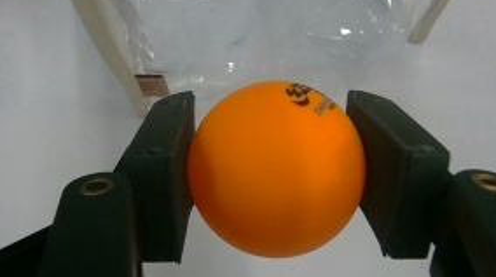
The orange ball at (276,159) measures 4.2 cm across.
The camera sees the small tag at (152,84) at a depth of 24.4 cm.
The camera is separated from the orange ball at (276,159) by 8.2 cm.
